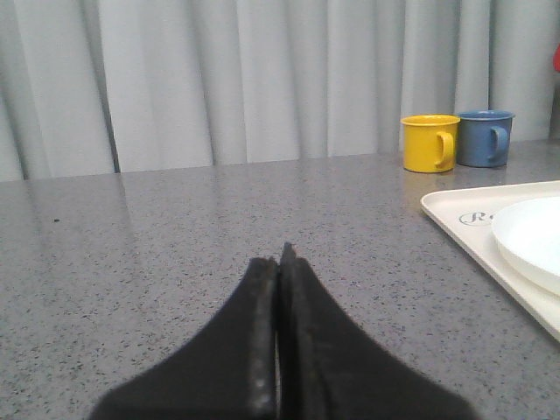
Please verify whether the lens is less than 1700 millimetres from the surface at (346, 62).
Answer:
Yes
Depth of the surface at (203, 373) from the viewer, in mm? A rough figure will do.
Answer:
About 65 millimetres
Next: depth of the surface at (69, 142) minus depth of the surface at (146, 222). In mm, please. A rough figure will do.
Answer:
About 209 millimetres
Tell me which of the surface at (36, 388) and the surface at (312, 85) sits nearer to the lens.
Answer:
The surface at (36, 388)
